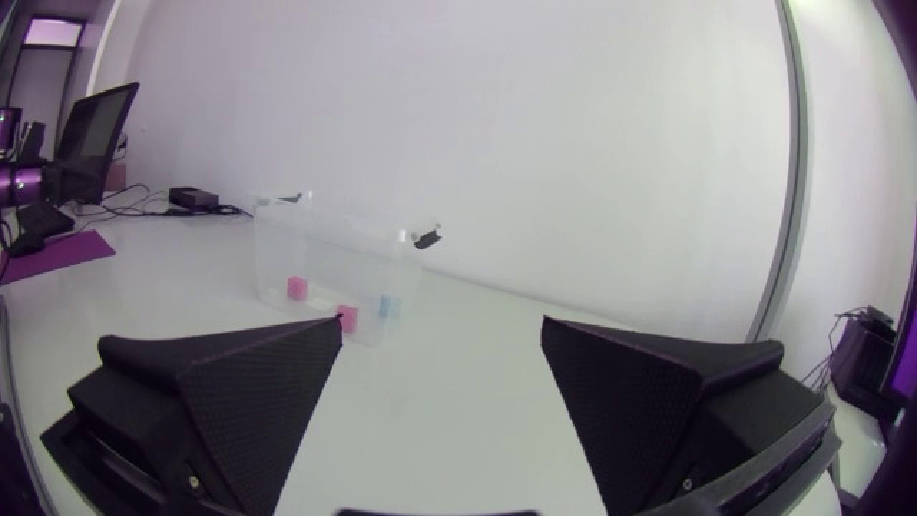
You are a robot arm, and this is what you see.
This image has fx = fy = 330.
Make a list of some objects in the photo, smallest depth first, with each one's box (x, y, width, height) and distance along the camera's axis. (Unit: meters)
clear plastic bin: [255, 198, 166, 147]; 0.433 m
pink cube: [337, 305, 21, 29]; 0.436 m
pink cube: [287, 277, 21, 24]; 0.451 m
black power adapter: [169, 186, 50, 26]; 0.881 m

